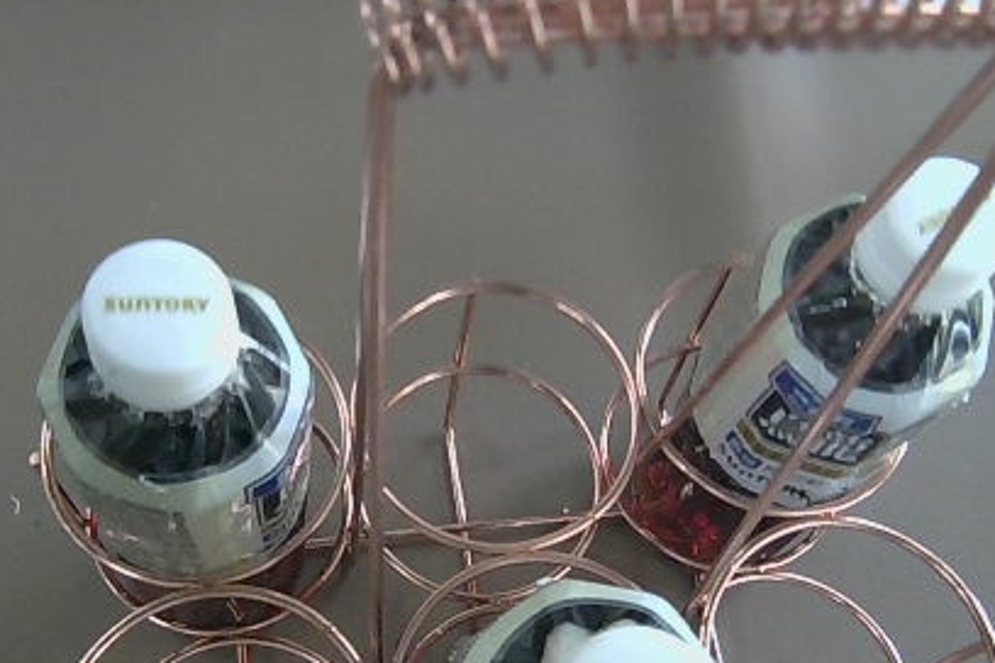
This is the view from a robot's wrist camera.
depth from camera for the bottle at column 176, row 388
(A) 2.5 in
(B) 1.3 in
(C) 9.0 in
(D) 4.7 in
C
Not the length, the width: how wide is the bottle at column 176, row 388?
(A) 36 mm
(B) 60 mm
B
